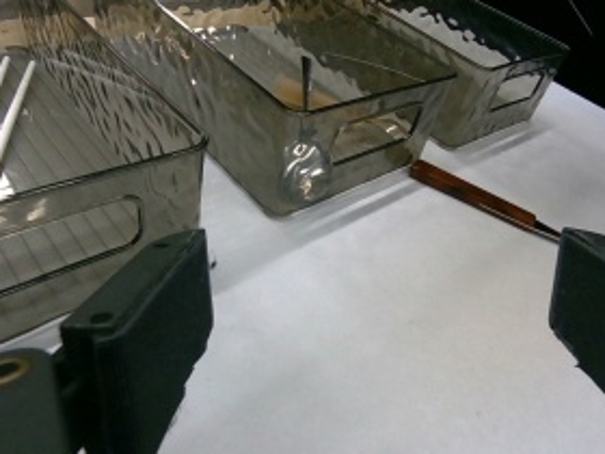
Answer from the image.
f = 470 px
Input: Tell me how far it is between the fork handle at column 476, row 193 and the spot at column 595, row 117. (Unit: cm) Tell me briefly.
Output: The distance is about 28.9cm.
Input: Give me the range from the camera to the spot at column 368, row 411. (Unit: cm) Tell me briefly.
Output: Roughly 21.2cm.
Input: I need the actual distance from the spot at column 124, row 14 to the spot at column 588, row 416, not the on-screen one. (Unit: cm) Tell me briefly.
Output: It comes to 39.3cm.
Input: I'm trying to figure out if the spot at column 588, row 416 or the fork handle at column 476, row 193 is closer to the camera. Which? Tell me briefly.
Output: Pretty sure it's the spot at column 588, row 416.
